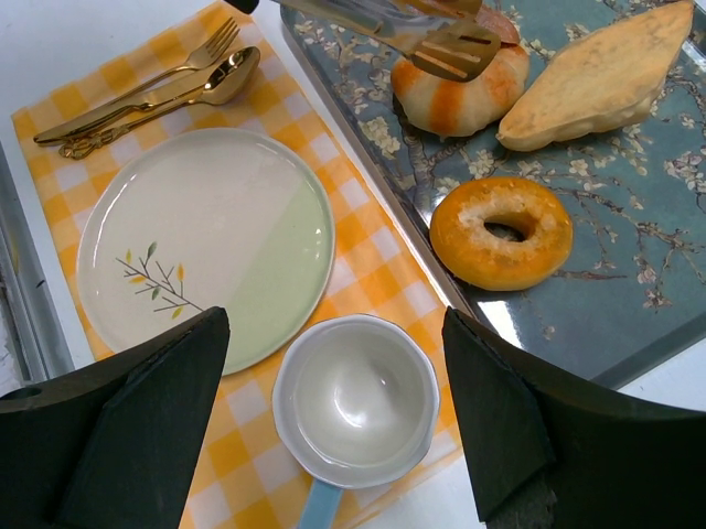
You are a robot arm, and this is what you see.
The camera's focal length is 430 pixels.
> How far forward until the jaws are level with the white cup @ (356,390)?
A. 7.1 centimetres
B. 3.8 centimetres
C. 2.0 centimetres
C
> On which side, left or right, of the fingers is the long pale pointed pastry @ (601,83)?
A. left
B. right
B
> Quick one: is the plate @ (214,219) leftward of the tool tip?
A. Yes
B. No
A
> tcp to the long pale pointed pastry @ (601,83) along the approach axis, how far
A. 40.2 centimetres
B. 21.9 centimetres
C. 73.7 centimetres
B
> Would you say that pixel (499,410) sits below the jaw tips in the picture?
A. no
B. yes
B
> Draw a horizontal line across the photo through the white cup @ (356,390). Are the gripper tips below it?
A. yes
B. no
B
